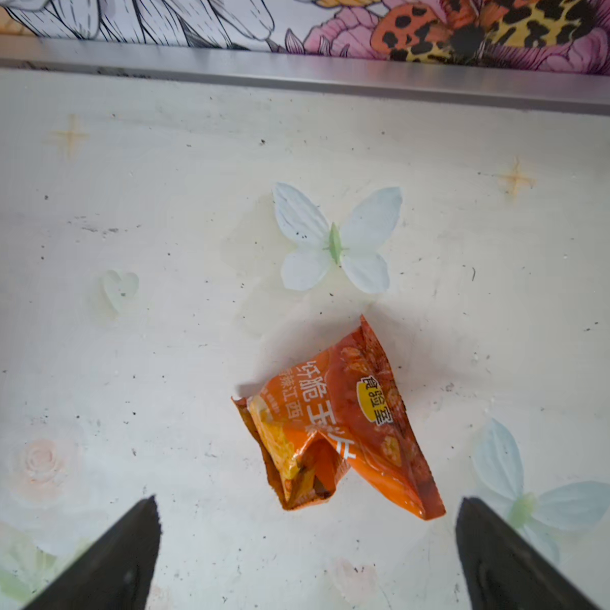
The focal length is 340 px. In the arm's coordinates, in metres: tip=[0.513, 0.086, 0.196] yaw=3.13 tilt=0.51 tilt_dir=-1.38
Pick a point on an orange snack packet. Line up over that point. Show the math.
Orange snack packet: pixel (339, 422)
Spot straight below the gripper: (324, 422)
Error right in the picture ≈ 0.008 m
Error up in the picture ≈ -0.002 m
Picture right, in the arm's axes = (cos(yaw), sin(yaw)) = (cos(3.13), sin(3.13)) = (-1.000, 0.012)
Picture up, in the arm's axes = (-sin(yaw), cos(yaw)) = (-0.012, -1.000)
Move = error right × picture right + error up × picture up = 0.008 × (-1.000, 0.012) + (-0.002) × (-0.012, -1.000) = (-0.008, 0.002) m
New position = tip + move = (0.513, 0.086) + (-0.008, 0.002) = (0.505, 0.088) m
Distance to move = √((-0.008)² + 0.002²) = 0.008 m
Lined up already (within 0.02 m)? 0.008 < 0.02, so yes
